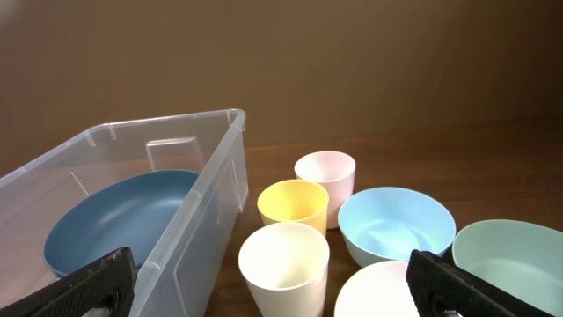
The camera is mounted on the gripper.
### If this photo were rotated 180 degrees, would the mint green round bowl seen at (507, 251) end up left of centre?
yes

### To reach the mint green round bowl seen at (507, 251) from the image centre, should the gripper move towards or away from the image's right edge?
towards

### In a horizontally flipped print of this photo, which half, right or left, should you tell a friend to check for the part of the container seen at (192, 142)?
right

